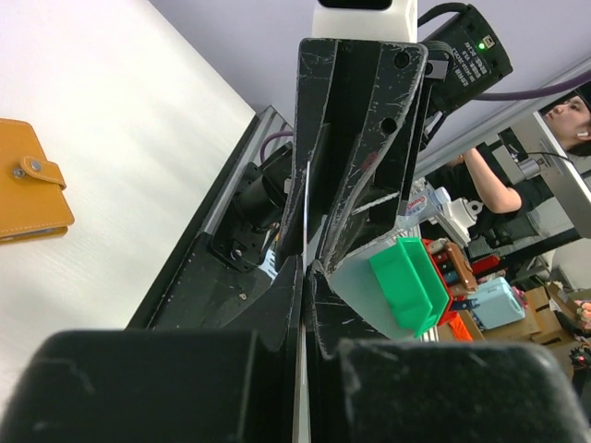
**How far past the fingertips, in the pointing direction, is the card holder seen at (35, 211)?
(A) 31.0 centimetres
(B) 6.3 centimetres
(C) 18.3 centimetres
(D) 10.7 centimetres**
D

**What side-to-side motion aligns the claw with the card holder seen at (35, 211)?
(A) 21.5 centimetres left
(B) 21.5 centimetres right**
A

